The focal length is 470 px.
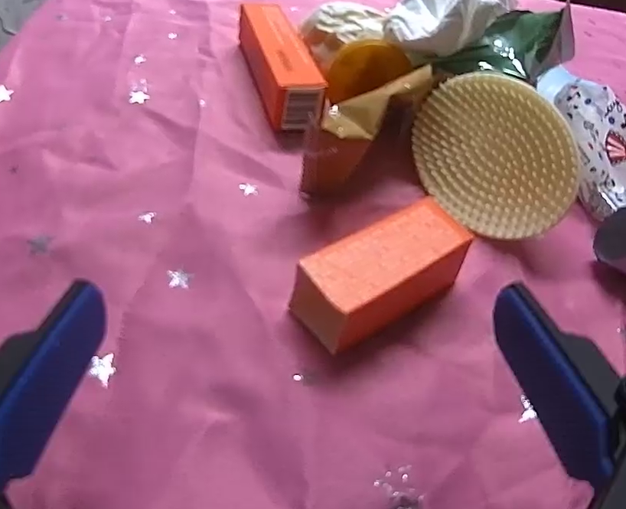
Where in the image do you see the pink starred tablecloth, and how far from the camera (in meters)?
(154, 168), 0.188 meters

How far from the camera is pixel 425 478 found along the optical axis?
0.124m

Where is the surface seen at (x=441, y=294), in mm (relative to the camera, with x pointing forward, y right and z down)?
(163, 45, 15)

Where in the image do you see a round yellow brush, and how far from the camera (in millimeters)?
(494, 168), 175 millimeters

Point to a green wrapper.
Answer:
[521, 46]

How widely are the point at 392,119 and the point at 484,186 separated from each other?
0.046 m

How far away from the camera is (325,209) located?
0.600 feet

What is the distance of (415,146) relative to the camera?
0.633 ft

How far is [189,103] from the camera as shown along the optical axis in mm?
217

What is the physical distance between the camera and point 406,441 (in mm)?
131

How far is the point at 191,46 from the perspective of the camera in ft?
0.822

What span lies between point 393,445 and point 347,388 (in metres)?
0.023

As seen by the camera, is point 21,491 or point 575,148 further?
point 575,148

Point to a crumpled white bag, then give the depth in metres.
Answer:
[448, 8], 0.186 metres

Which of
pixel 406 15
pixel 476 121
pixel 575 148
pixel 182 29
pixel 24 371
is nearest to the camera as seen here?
pixel 24 371

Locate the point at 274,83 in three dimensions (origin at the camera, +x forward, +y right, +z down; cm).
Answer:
(19.6, -1.7, -7.4)

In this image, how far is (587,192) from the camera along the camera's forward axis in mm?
190

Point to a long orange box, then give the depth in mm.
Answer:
(280,65), 200 mm

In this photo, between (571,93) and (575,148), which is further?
(571,93)

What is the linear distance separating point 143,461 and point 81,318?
49 millimetres

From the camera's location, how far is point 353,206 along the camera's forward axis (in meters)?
0.185

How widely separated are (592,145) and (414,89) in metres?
0.097
